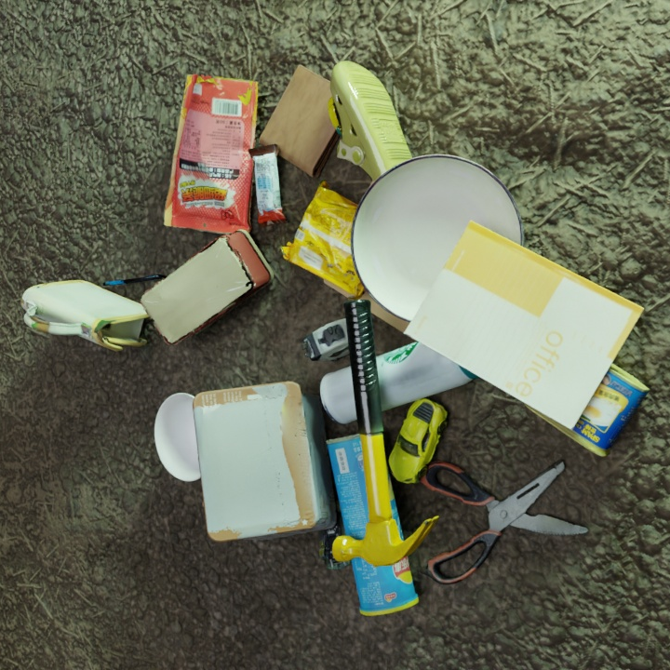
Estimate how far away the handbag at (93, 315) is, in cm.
120.4
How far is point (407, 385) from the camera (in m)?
0.957
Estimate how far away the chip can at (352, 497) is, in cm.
102.8
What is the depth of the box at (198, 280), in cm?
113.7
